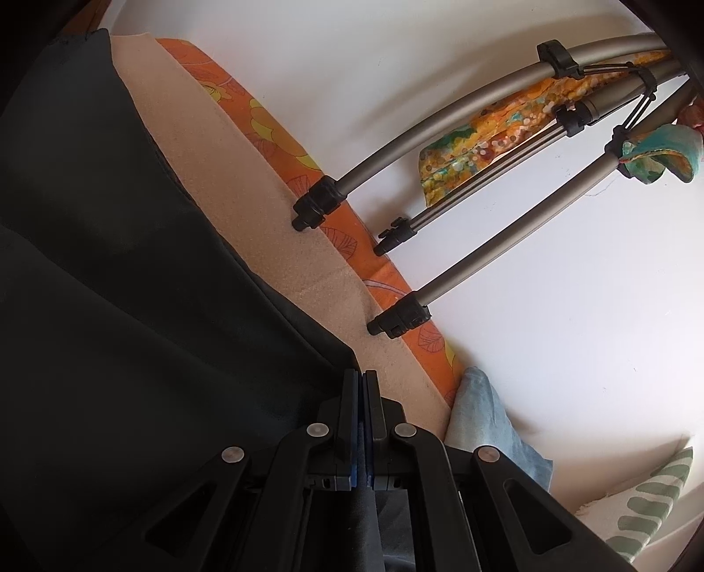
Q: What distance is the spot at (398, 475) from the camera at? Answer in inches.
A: 2.6 in
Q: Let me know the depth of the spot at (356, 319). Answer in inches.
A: 8.7 in
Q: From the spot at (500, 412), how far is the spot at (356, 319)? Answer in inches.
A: 8.7 in
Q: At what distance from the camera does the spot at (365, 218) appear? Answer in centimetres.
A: 30.2 cm
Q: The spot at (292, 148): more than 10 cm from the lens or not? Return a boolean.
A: true
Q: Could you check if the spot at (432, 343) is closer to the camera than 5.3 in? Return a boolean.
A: false
